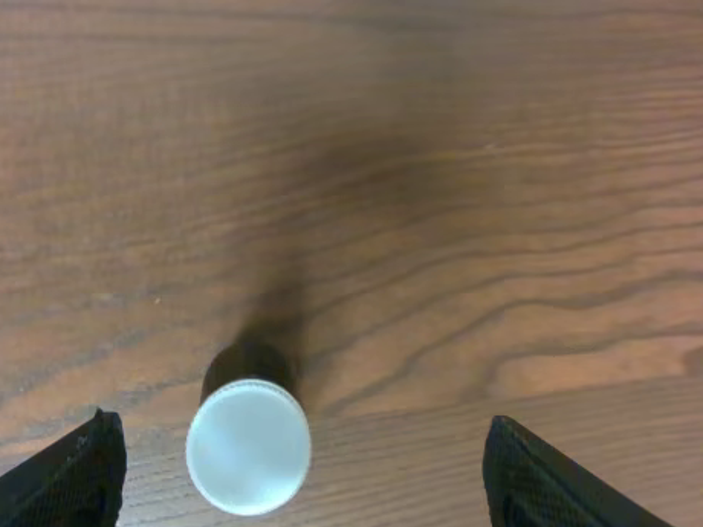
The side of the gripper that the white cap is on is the left.
